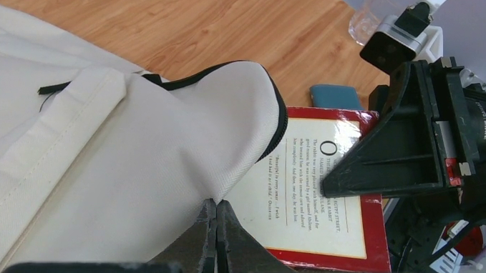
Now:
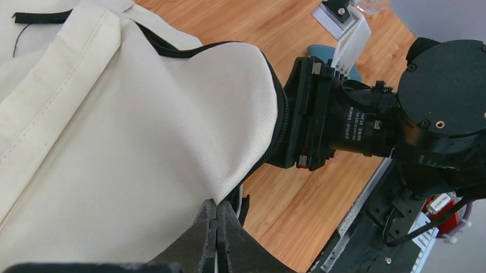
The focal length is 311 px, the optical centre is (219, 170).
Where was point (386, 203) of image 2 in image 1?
[402, 233]
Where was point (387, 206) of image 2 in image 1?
[403, 236]
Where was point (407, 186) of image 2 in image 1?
[422, 215]
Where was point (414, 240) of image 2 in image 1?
[435, 268]
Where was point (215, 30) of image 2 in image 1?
hidden
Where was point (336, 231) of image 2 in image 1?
hidden
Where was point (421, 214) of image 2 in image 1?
[441, 242]
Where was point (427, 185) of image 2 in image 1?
[444, 212]
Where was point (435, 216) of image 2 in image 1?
[457, 241]
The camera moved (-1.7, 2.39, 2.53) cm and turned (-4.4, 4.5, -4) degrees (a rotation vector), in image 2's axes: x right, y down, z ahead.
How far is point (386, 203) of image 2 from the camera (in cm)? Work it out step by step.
Match in image 1: (402, 233)
Lens distortion: small
Corrected for the turn = (402, 233) rotated by (4.4, -4.5, 4) degrees = (365, 217)
Shift in x = 365 - 386 = -21 px
Pixels from centre = 365 - 219 = 146 px
Depth = (focal length * move right - pixels from centre * move ahead) / shift = (311 * (-1.7) - 146 * 2.53) / (-21) = (-528.7 - 369.38) / (-21) = -898.08 / (-21) = 42.8 cm
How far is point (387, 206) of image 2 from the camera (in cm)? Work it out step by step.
Match in image 1: (403, 236)
Lens distortion: small
Corrected for the turn = (403, 236) rotated by (4.4, -4.5, 4) degrees = (365, 220)
Shift in x = 365 - 387 = -22 px
Pixels from centre = 365 - 219 = 146 px
Depth = (focal length * move right - pixels from centre * move ahead) / shift = (311 * (-1.7) - 146 * 2.53) / (-22) = (-528.7 - 369.38) / (-22) = -898.08 / (-22) = 40.8 cm
